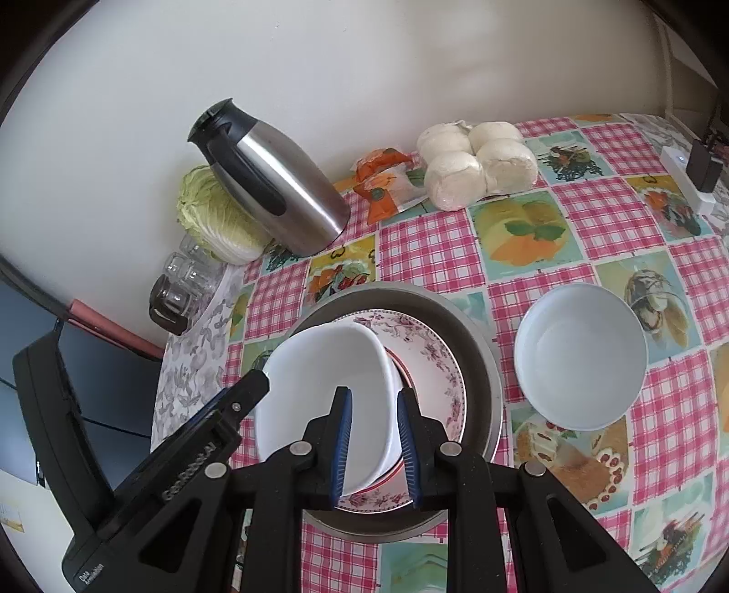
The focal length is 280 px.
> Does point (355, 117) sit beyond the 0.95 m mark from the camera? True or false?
false
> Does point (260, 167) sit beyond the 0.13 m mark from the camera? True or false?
true
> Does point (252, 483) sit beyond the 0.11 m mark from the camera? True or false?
false
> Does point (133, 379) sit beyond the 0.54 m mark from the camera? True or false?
true
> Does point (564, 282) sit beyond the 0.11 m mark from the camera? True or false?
true
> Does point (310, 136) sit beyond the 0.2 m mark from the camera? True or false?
true
